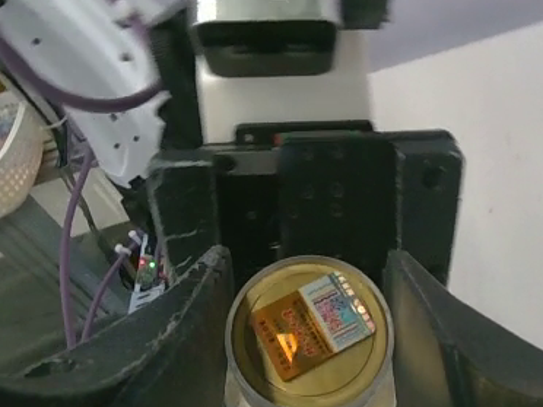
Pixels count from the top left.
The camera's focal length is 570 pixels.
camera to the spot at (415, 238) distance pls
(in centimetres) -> Looks like 18.1 centimetres.
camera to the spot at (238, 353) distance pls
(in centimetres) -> Looks like 13.2 centimetres.
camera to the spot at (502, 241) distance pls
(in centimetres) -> Looks like 51.7 centimetres.
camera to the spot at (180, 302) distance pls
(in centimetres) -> Looks like 10.6 centimetres.
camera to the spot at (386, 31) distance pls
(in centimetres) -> Looks like 81.6 centimetres.
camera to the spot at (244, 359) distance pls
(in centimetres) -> Looks like 13.1 centimetres.
